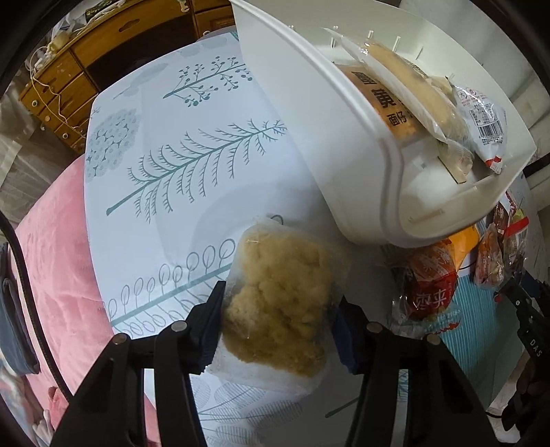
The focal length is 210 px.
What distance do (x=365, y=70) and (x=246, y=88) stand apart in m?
0.11

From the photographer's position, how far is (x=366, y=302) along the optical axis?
0.410 ft

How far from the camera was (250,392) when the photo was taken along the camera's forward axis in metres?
0.11

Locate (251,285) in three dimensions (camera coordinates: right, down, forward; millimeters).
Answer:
(-11, 24, 96)

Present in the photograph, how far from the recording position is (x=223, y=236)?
13.2 centimetres

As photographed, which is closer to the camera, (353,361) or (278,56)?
(353,361)

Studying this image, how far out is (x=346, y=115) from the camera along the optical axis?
6.4 centimetres

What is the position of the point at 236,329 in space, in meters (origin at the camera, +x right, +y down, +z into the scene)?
(-0.018, 0.045, 0.090)

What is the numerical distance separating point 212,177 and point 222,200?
0.064 ft

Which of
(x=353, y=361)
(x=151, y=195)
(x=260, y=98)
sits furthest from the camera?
(x=260, y=98)

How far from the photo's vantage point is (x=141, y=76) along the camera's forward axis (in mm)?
172

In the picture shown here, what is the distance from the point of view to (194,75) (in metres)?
0.17

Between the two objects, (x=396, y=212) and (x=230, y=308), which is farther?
(x=230, y=308)

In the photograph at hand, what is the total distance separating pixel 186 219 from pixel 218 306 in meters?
0.07

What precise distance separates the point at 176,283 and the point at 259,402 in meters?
0.10

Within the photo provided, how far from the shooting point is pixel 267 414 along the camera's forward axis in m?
0.11

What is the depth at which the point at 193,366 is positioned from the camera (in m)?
0.06

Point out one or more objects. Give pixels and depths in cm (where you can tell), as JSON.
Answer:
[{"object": "white barcode packet", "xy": [485, 120]}, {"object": "pink blanket", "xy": [51, 258]}, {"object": "white plastic bin", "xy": [361, 144], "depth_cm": 6.4}, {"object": "orange-labelled bread packet", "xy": [395, 102], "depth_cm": 11.2}]
